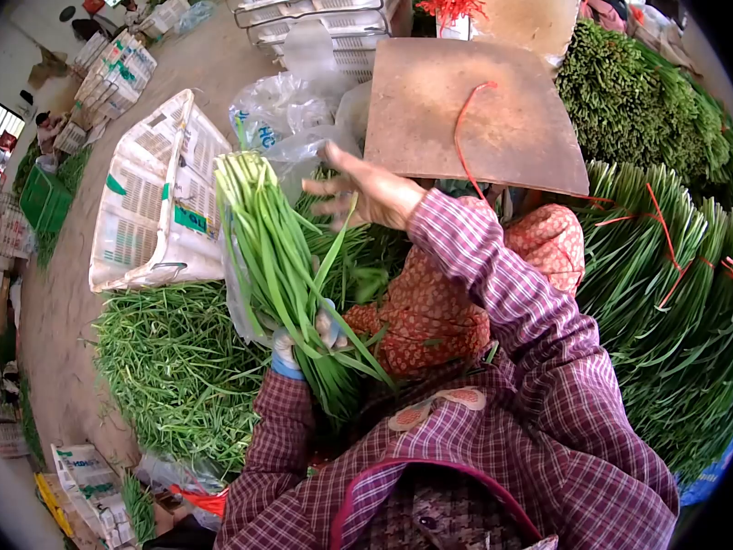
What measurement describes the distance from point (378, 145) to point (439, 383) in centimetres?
39.7

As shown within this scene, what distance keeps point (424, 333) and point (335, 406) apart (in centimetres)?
16.4

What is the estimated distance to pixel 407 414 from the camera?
284 mm

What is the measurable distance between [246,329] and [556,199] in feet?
2.973

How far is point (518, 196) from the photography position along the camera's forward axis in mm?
715

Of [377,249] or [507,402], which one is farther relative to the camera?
[377,249]

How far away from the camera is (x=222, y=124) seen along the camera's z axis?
3.435 ft

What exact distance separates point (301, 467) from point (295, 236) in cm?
33.8

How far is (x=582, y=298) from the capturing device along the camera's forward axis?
46.0cm

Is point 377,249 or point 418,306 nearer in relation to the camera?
point 418,306

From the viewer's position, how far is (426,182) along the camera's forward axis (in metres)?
0.638

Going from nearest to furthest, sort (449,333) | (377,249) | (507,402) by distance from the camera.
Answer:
(507,402), (449,333), (377,249)

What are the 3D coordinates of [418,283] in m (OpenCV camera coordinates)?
(0.080, 0.012, 0.431)

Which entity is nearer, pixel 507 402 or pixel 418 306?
pixel 507 402

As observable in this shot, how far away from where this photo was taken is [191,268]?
2.304 feet

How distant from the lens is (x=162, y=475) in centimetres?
54.8

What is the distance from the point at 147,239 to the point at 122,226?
0.429 ft

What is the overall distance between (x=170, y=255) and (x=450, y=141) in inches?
27.39

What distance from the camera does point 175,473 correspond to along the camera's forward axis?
0.574 metres

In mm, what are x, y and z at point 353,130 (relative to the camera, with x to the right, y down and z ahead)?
(-31, -400, 707)

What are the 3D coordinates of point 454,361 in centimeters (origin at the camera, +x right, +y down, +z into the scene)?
(13.1, 12.7, 38.8)

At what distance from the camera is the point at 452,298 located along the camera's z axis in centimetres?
38.5

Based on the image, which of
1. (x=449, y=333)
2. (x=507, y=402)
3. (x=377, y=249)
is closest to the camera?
(x=507, y=402)
